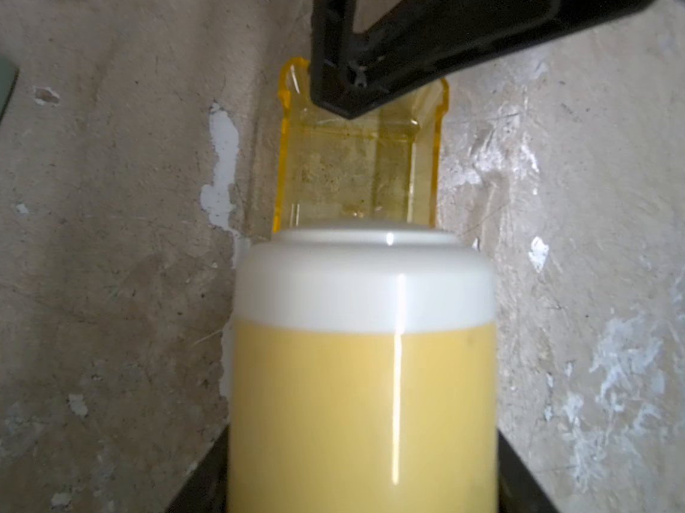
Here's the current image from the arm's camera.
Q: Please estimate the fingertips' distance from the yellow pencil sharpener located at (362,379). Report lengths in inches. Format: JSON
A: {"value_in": 1.6}
